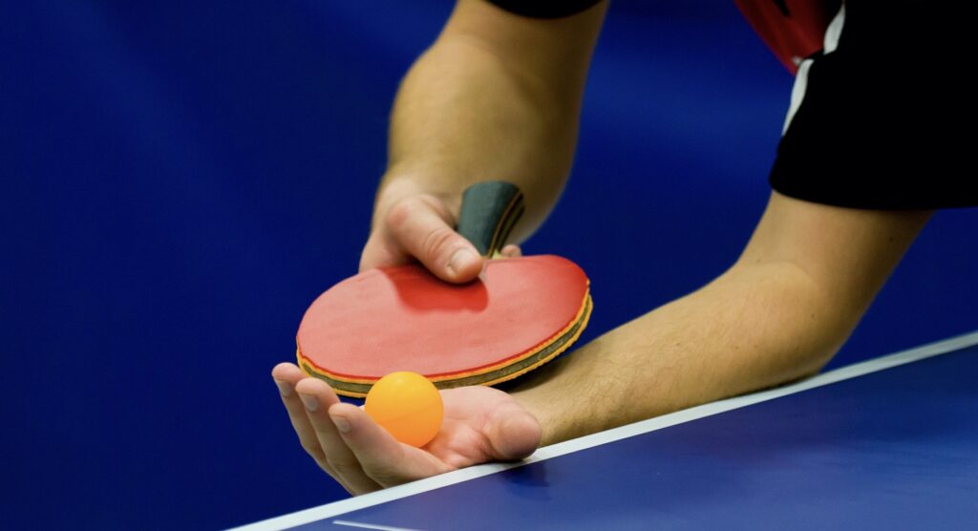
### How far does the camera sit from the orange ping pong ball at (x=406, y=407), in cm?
79.9 cm.

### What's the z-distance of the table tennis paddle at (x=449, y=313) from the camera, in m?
0.945 m.

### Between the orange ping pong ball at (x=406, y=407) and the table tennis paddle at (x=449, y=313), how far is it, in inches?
6.0 in.

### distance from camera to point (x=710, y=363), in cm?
97.9 cm.

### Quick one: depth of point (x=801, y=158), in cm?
102.3 cm.

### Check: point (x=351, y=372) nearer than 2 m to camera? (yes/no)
Yes.

